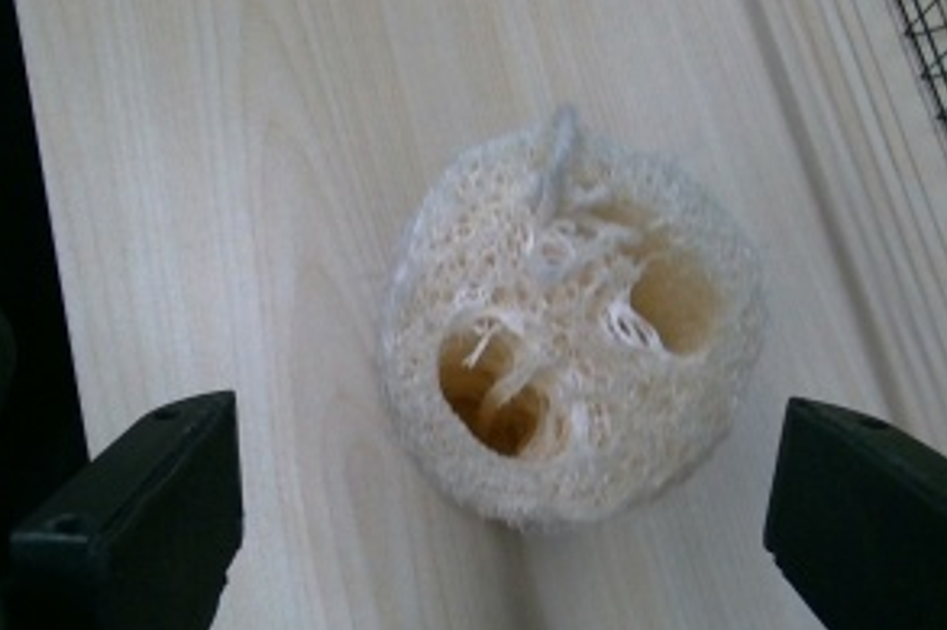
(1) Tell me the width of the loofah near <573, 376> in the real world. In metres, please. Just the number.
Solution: 0.058
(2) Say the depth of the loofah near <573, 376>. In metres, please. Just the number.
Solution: 0.108
